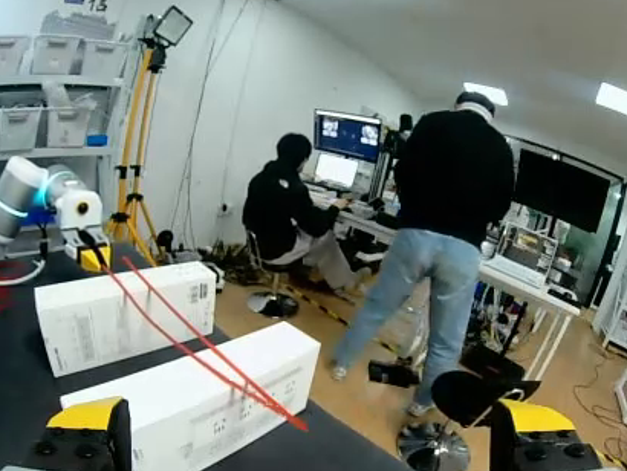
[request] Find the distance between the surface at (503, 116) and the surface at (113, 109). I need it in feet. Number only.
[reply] 17.8
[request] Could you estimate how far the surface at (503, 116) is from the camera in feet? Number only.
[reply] 14.8
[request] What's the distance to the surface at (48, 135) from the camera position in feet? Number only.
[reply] 4.0
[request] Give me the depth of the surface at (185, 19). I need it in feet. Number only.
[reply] 5.0
